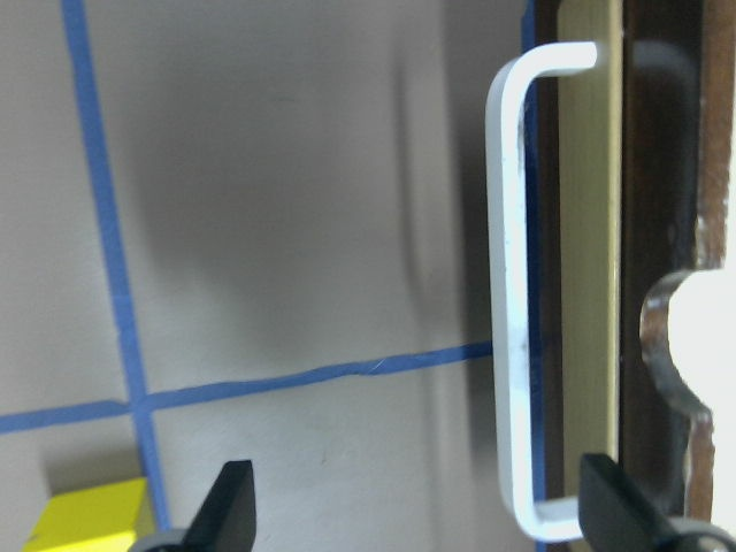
The distance from the camera to the point at (x=438, y=153) is 31 cm.
For the point at (x=572, y=67) versus the point at (x=91, y=234), closer to the camera is the point at (x=572, y=67).
In the comparison between the point at (x=382, y=304) and the point at (x=48, y=145), the closer to the camera is the point at (x=48, y=145).
Seen from the camera, the point at (x=81, y=76) lies at a depth of 26 cm.
The camera sees the point at (x=69, y=414) at a depth of 28 cm.
The vector from the point at (x=91, y=234) to the point at (x=382, y=304) has a length of 16 cm.
